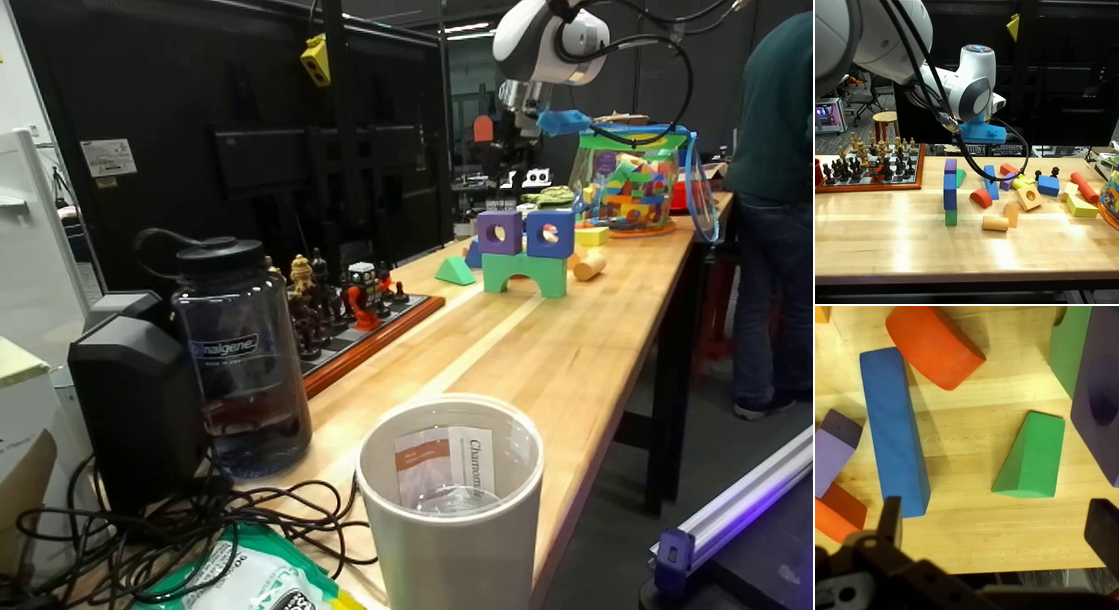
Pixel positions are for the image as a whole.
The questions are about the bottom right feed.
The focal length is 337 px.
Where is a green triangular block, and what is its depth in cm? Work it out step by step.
Location: (1040, 456)
Edges: (1009, 451), (1059, 460)
Span in pixels = √((1059 − 1009)² + (460 − 451)²) = 51 px
True span ≈ 4.8 cm
Distance = focal length × true span / span in pixels = 337 × 4.8 / 51 = 31.7 cm
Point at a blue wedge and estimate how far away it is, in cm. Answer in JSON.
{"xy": [894, 429], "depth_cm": 29.1}
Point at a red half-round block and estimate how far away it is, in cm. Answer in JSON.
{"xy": [933, 345], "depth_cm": 24.0}
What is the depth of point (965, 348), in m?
0.243
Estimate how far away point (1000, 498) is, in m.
0.384
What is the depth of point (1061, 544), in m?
0.431
